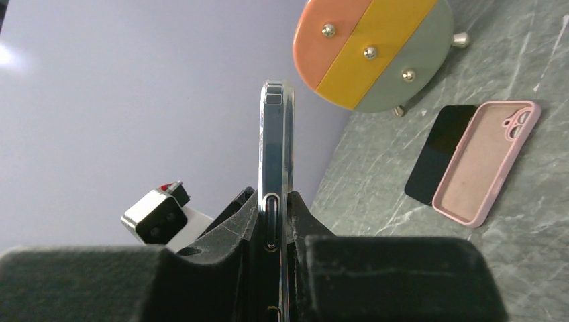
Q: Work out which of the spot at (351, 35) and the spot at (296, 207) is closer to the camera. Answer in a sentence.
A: Between the spot at (351, 35) and the spot at (296, 207), the one closer to the camera is the spot at (296, 207).
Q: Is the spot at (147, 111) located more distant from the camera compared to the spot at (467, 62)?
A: yep
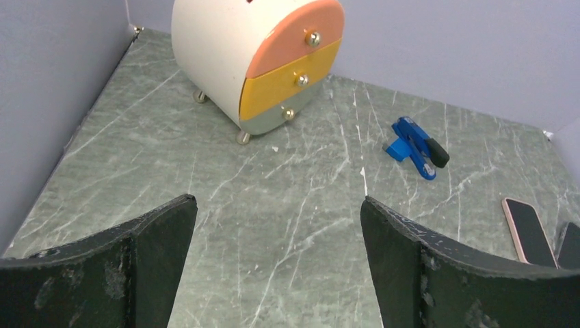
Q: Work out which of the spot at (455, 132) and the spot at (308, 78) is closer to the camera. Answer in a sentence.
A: Between the spot at (455, 132) and the spot at (308, 78), the one closer to the camera is the spot at (308, 78).
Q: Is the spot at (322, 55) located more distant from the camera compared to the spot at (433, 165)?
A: nope
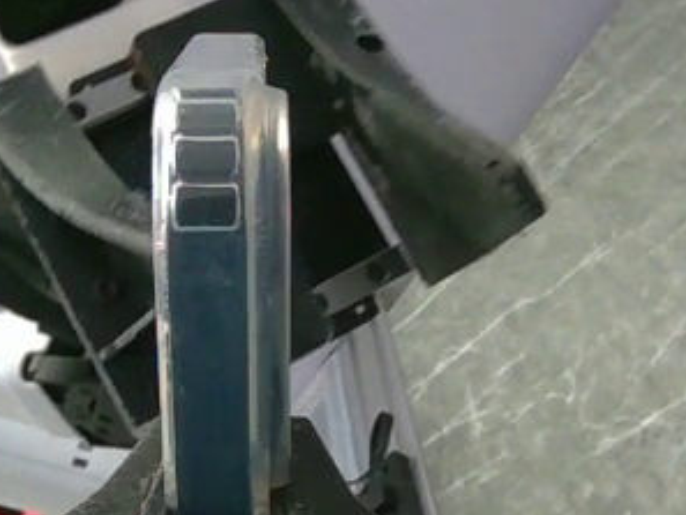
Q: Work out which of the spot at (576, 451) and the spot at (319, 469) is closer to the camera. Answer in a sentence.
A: Between the spot at (576, 451) and the spot at (319, 469), the one closer to the camera is the spot at (319, 469).
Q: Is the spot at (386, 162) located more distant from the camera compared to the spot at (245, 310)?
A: yep
